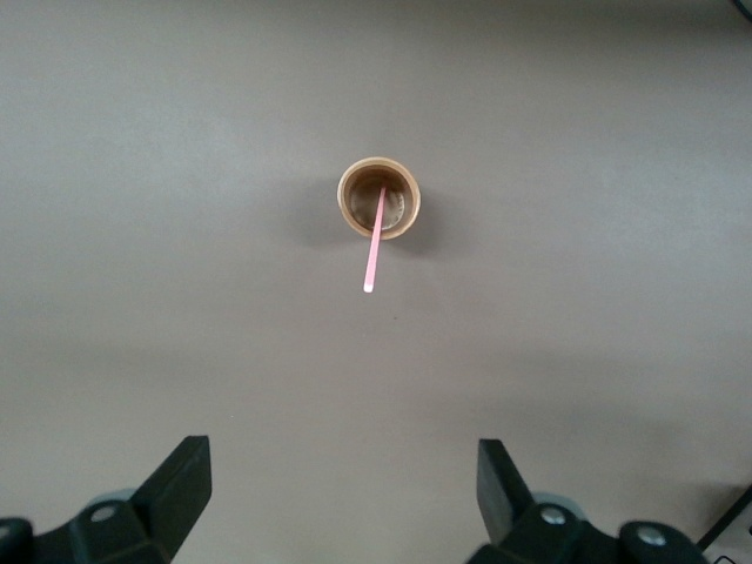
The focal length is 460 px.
**From the camera's view, does the gripper sit left or right of the tan cup at (393, 176)?**
left

**In this view, is the pink chopstick at (380, 210) located to the right of the fingertips?**
Yes.

**Should the gripper be moved down or up in the picture so that it moves away from the pink chopstick at (380, 210)?**
down

**If the goal is to widen the gap to the tan cup at (393, 176), should the gripper travel up or down in the image?**
down

